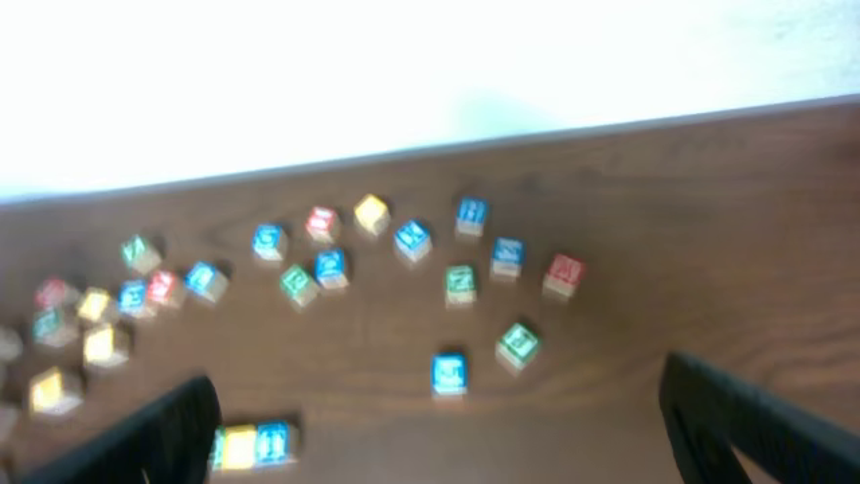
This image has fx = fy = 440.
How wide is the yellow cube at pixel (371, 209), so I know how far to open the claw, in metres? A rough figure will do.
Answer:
0.04 metres
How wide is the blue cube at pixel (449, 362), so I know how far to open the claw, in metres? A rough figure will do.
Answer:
0.03 metres
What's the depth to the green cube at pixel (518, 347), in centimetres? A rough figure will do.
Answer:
43 centimetres
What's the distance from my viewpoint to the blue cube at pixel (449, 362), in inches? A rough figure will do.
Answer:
17 inches
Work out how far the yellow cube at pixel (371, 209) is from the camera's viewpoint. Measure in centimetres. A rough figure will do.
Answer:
53 centimetres
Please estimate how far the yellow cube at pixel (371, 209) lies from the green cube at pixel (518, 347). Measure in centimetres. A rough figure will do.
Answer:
23 centimetres
